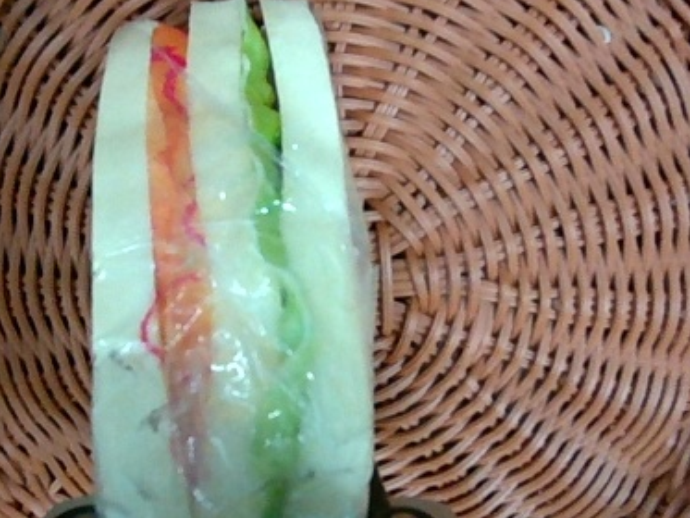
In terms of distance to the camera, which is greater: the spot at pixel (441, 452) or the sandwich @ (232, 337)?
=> the spot at pixel (441, 452)
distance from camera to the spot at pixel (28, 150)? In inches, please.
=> 7.4 inches
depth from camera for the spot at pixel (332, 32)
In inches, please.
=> 7.0 inches
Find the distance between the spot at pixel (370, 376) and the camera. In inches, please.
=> 4.8 inches
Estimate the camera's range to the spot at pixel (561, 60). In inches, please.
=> 7.0 inches
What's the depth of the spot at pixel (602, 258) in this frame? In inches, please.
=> 7.3 inches
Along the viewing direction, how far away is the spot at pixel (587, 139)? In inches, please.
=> 7.1 inches
